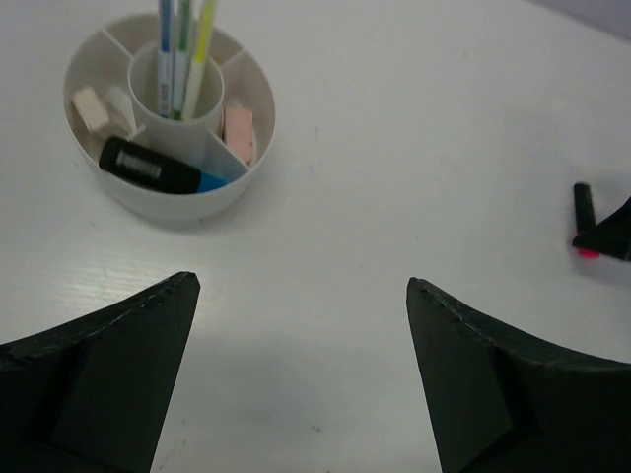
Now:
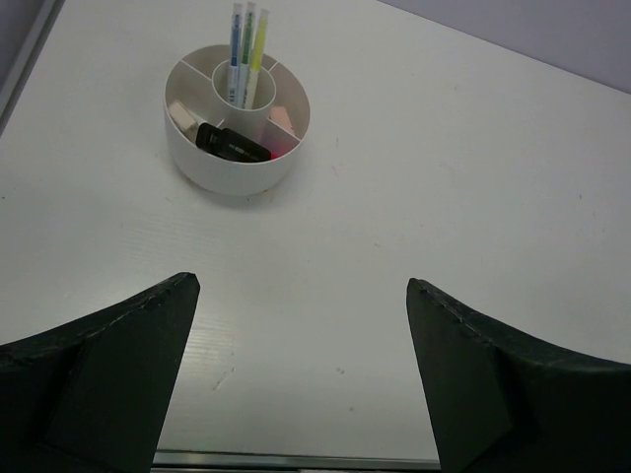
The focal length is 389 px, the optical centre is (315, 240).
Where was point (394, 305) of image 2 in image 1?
[382, 343]
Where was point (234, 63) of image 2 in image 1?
[165, 48]
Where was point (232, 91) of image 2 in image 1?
[164, 86]
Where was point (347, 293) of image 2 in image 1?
[326, 332]
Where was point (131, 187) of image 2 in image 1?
[44, 212]
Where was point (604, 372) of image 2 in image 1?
on the gripper
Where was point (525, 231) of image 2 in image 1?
[537, 237]
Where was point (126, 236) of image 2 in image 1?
[39, 279]
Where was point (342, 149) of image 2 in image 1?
[323, 144]
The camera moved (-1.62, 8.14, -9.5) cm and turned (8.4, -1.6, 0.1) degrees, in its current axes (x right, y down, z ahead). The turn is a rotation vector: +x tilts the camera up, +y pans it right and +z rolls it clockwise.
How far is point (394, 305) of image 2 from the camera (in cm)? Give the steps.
Same point in image 1: (382, 343)
Lens distortion: small
Corrected for the turn = (382, 343) rotated by (-8.4, 1.6, -0.1) degrees = (397, 408)
Parallax in y = 408 - 305 = 103 px
Pixels from centre = 408 - 240 = 168 px
Depth = (focal length × move down - pixels from centre × move ahead) / parallax = (389 × 8.14 - 168 × (-9.5)) / 103 = (3166.46 - (-1596)) / 103 = 4762.46 / 103 = 46.2 cm
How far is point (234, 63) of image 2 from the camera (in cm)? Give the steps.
Same point in image 1: (165, 48)
Lens distortion: small
Corrected for the turn = (165, 48) rotated by (-8.4, 1.6, -0.1) degrees = (185, 116)
Parallax in y = 116 - 63 = 53 px
Pixels from centre = 116 - 240 = -124 px
Depth = (focal length × move down - pixels from centre × move ahead) / parallax = (389 × 8.14 - (-124) × (-9.5)) / 53 = (3166.46 - 1178) / 53 = 1988.46 / 53 = 37.5 cm
